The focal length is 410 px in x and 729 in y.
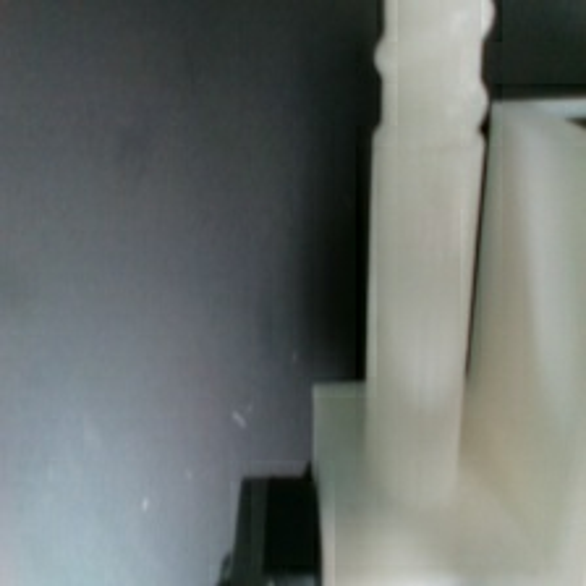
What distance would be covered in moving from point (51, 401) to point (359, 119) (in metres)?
0.077

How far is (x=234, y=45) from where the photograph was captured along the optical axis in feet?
0.249

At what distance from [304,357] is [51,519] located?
6.7 centimetres

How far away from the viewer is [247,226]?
3.30 inches

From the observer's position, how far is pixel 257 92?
0.256 ft

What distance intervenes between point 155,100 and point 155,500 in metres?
0.054

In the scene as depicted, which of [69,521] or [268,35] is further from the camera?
[69,521]

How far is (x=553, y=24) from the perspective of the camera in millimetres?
74

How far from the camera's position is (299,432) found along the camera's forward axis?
9.5cm

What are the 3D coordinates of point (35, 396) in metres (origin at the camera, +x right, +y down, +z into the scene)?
(-0.059, 0.014, 0.094)

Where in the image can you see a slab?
(537, 315)

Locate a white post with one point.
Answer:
(427,289)

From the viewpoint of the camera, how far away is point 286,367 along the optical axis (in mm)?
91

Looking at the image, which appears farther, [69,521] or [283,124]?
[69,521]

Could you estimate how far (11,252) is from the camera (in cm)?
8.6

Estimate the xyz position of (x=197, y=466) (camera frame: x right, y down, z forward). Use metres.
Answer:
(-0.023, 0.024, 0.097)

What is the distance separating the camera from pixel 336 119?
0.079 m

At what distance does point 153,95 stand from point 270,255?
28 millimetres
